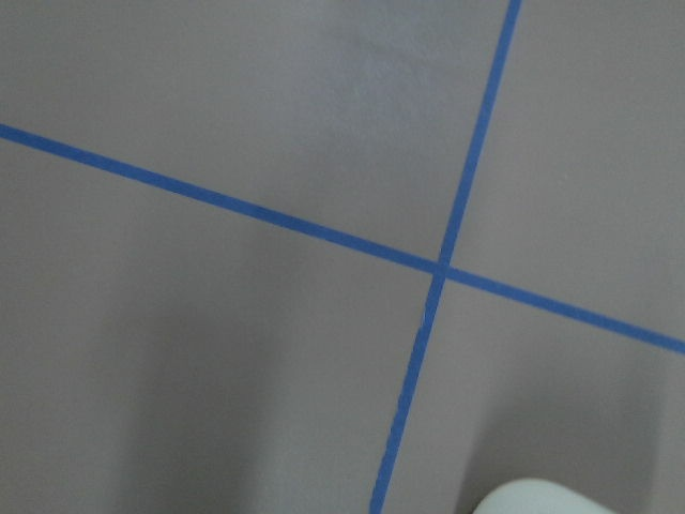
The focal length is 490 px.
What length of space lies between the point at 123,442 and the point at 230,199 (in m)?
0.19

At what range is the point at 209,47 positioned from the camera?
1.269 ft

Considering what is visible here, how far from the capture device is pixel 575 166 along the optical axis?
402 mm

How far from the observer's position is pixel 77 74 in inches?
14.81

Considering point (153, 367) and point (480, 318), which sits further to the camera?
point (480, 318)

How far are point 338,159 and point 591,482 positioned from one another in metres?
0.31

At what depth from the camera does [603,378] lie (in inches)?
15.18

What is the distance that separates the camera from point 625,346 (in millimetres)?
390

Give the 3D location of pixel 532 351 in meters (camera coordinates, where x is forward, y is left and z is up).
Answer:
(0.383, -0.146, -0.075)

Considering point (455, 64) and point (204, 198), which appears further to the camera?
point (455, 64)

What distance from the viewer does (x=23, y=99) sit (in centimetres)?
37.1

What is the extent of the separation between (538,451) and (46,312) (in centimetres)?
37.8

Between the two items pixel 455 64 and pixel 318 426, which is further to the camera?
pixel 455 64

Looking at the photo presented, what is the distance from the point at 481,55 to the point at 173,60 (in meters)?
0.25

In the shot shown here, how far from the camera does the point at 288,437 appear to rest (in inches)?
14.17

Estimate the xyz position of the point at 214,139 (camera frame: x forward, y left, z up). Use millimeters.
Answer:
(379, 99, 89)

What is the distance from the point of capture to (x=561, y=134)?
404 mm

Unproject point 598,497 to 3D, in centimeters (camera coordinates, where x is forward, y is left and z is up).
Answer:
(37.5, -19.4, -18.4)

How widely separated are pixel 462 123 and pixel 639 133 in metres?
0.15

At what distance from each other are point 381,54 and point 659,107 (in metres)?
0.24

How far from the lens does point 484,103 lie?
40.1 centimetres
